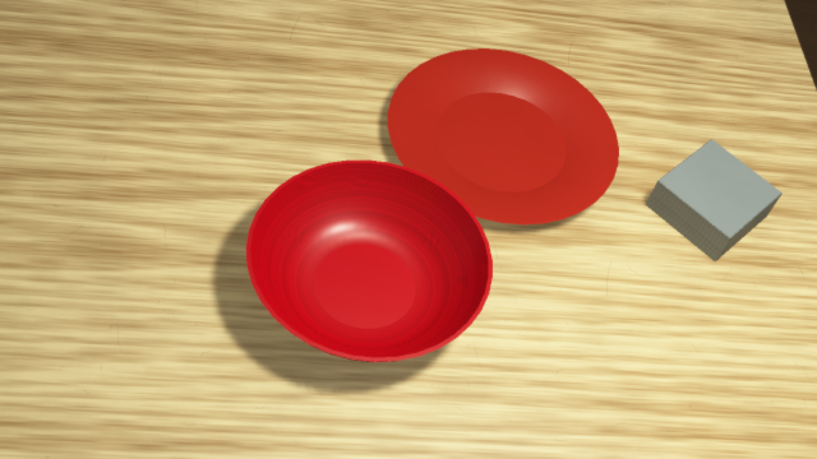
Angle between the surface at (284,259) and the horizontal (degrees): 39
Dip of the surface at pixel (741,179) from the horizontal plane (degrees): 0
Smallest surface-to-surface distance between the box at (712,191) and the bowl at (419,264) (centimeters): 16
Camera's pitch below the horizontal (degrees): 52
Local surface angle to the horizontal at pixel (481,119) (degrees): 0
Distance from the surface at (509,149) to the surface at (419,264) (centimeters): 14
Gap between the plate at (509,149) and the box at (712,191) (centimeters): 3
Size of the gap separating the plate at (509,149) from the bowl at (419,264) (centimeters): 2
